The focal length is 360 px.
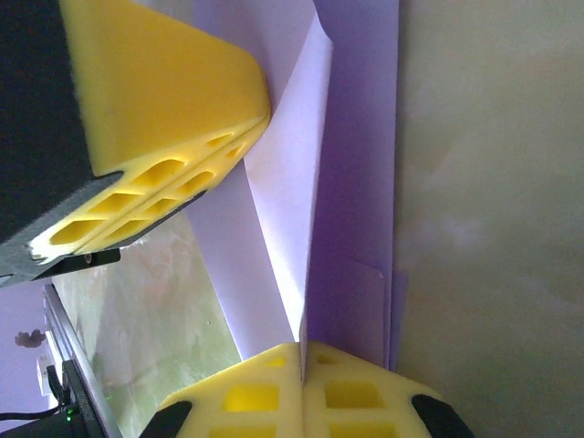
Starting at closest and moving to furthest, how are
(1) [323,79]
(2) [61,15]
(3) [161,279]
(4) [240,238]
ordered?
(2) [61,15] < (1) [323,79] < (4) [240,238] < (3) [161,279]

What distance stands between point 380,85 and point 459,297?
0.047 m

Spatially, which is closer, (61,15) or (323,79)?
(61,15)

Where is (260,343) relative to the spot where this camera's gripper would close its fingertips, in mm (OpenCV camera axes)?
(-13, 5, 25)

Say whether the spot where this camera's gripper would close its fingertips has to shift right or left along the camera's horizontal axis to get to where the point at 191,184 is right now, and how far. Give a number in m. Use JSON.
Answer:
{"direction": "left", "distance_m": 0.030}

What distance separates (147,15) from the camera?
0.066m

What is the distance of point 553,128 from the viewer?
0.056 metres

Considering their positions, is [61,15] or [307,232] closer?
[61,15]

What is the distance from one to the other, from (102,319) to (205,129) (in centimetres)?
27.8

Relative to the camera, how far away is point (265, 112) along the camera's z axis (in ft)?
0.270

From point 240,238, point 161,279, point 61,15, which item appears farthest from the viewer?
point 161,279

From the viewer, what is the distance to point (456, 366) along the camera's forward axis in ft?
0.228

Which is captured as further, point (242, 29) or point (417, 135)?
point (242, 29)

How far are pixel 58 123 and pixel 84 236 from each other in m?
0.031

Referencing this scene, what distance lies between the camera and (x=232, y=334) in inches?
5.20

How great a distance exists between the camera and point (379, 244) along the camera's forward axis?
80 millimetres

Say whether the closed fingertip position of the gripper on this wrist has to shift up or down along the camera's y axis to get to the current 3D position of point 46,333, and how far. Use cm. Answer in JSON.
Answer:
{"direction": "down", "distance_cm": 14.5}

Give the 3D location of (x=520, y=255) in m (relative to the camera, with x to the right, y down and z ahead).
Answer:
(0.039, 0.006, 0.060)

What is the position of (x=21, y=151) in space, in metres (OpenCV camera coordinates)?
(-0.047, -0.012, 0.060)

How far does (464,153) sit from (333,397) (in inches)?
2.13

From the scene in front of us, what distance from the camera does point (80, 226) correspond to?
0.261 ft

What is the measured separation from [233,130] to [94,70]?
27 mm

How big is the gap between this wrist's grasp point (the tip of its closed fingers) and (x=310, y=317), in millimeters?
11

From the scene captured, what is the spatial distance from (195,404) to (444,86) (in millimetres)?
75

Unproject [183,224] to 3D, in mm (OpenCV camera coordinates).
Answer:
(-50, 2, 160)

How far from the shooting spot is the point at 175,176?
8.1 cm

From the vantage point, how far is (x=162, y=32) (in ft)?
0.219
